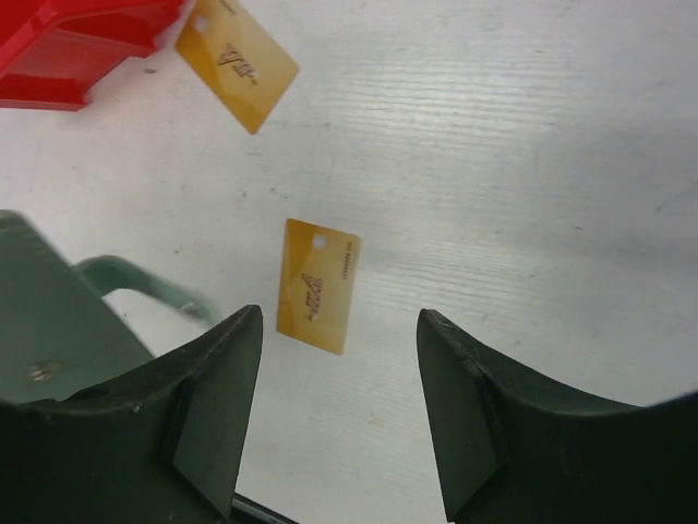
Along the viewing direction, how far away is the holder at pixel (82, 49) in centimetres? 26.6cm
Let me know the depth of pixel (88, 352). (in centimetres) 13.2cm
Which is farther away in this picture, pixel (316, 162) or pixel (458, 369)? Pixel (316, 162)
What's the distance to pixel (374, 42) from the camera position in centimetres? 23.0cm
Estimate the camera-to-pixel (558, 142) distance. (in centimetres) 20.6cm
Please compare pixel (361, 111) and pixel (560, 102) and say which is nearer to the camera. Pixel (560, 102)
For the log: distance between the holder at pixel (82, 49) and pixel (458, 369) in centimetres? 30.1cm
